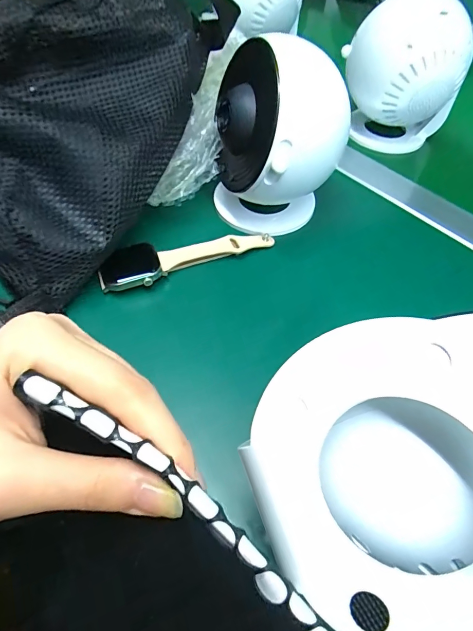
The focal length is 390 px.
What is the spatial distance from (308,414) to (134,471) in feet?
0.18

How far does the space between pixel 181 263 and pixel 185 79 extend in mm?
139

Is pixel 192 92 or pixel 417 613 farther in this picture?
pixel 192 92

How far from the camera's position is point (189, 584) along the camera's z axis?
11.61 inches

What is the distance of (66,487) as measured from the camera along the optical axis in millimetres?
115

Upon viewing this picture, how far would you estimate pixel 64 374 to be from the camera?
4.74 inches

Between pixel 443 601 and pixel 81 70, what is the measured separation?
31.5 centimetres

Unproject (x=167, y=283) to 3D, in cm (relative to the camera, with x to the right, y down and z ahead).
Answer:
(-5.0, -2.4, 28.9)

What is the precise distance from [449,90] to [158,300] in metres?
0.33

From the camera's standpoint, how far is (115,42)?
0.835 ft

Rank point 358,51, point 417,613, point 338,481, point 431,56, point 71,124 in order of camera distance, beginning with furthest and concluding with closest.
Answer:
point 358,51
point 431,56
point 71,124
point 338,481
point 417,613

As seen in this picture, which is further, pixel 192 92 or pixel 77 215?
pixel 192 92

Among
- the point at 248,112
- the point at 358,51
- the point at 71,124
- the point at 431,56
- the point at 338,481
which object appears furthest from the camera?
the point at 358,51

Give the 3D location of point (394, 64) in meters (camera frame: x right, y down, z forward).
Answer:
(0.135, -0.215, 0.331)

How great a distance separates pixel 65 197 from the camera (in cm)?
24.4

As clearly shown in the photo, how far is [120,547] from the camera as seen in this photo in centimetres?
29.7

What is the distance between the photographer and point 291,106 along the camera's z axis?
242mm

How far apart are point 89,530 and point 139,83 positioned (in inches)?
12.70

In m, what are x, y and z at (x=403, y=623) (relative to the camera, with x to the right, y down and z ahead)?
(0.042, 0.078, 0.100)

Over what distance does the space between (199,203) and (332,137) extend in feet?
0.36

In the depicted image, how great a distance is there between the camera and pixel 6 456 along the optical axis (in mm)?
114

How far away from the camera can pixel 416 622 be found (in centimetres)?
9.9

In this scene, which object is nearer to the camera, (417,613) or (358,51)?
(417,613)
